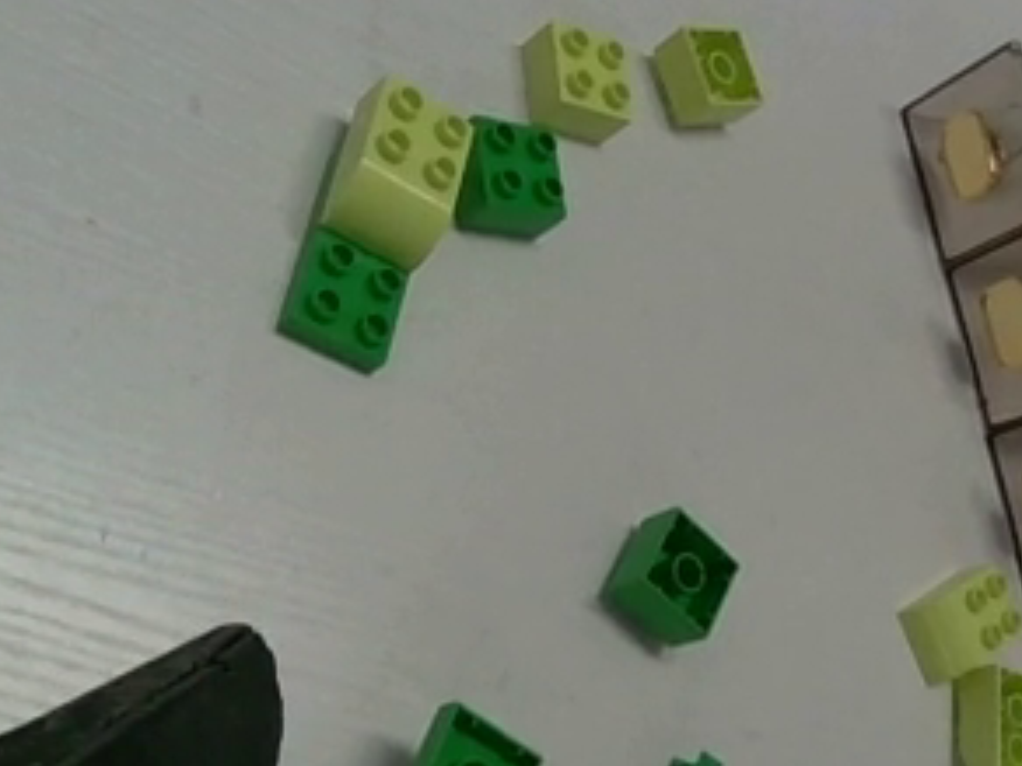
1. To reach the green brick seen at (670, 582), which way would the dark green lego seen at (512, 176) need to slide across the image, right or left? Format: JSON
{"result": "right"}
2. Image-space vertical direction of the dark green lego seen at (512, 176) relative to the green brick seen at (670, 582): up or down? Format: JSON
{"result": "up"}
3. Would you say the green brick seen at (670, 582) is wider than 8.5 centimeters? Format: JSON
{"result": false}
